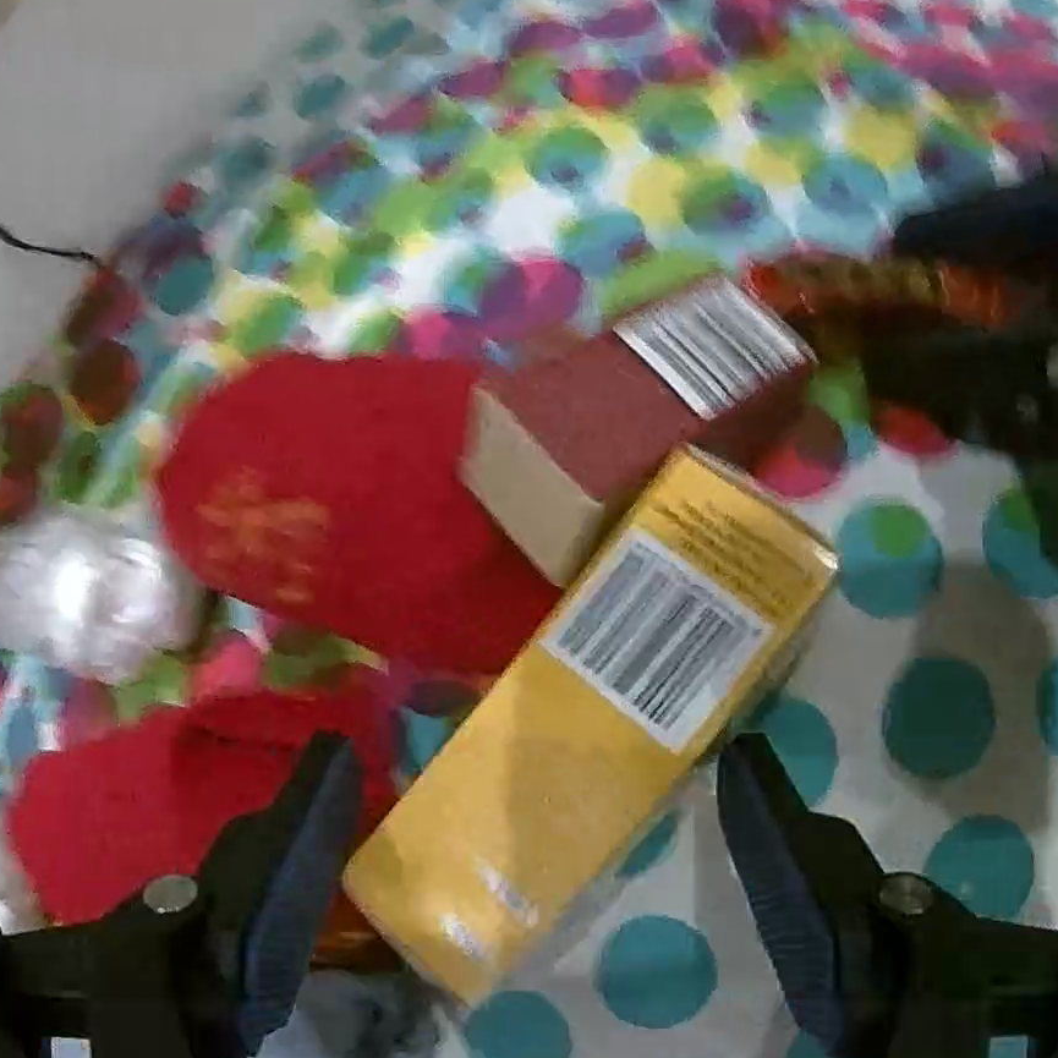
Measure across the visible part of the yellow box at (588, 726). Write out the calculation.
True size ~ 2.9 cm
Endpoints: (511, 665), (672, 793)
Size in pixels = sqrt((672 - 511)**2 + (793 - 665)**2) = 206 px
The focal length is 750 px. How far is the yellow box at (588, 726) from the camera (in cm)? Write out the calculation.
Distance = focal length * true size / size in pixels = 750 * 2.9 / 206 = 10.6 cm
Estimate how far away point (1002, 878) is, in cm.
11.6
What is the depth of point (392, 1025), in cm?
12.9
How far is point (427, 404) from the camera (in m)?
0.146
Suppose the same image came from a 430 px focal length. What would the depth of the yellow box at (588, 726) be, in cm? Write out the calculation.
Distance = focal length * true size / size in pixels = 430 * 2.9 / 206 = 6.1 cm
